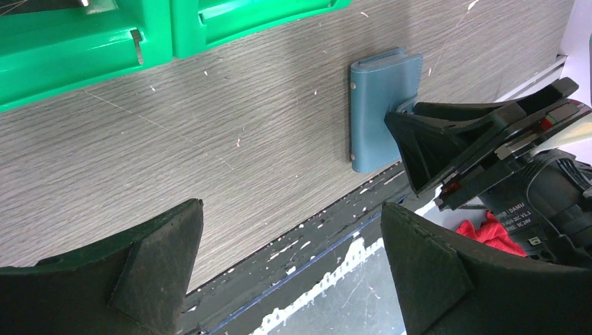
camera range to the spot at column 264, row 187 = 0.265 m
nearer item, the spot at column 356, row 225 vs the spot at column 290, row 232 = the spot at column 290, row 232
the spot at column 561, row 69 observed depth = 0.549 m
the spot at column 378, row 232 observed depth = 0.402 m
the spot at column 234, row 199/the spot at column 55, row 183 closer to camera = the spot at column 55, row 183
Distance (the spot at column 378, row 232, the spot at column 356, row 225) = 0.049 m
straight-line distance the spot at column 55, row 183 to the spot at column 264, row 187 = 0.145 m
